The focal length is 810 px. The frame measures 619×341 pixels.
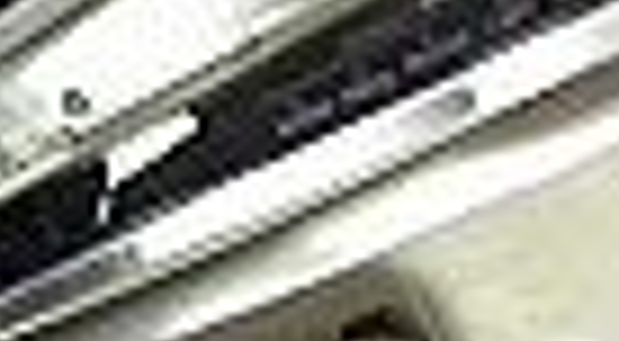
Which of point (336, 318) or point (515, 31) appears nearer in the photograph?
point (515, 31)

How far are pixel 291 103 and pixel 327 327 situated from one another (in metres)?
0.73

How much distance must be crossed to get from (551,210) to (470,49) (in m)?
0.68

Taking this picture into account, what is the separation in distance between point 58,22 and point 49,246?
2.74 inches

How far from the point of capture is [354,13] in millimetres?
221

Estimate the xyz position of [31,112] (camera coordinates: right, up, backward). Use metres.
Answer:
(-0.080, 0.018, -0.227)

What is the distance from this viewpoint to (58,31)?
22.0 centimetres

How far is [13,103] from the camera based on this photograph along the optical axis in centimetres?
22.6

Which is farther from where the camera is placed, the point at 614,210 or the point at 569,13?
the point at 614,210

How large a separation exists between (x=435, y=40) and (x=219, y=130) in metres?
0.06

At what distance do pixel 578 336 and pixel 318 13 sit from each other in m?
0.71

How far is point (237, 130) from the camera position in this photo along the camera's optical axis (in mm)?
230

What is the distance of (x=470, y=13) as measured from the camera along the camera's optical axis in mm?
221

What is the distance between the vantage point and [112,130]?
0.23 meters

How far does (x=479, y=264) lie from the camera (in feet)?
2.88

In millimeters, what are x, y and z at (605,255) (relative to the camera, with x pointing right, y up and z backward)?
(281, -86, -859)

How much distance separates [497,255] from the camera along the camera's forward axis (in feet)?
2.87

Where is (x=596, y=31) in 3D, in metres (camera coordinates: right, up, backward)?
(0.068, 0.033, -0.223)

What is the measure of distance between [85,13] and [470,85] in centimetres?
10.3

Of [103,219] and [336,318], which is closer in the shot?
[103,219]

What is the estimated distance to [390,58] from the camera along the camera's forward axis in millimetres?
224
